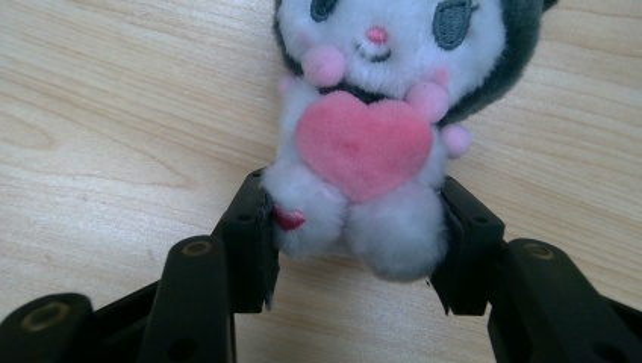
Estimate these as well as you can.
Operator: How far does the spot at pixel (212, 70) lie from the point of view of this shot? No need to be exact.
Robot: Roughly 0.12 metres.
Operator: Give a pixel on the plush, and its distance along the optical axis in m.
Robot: (374, 114), 0.07 metres
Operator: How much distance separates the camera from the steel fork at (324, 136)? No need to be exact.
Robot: Not in the image.
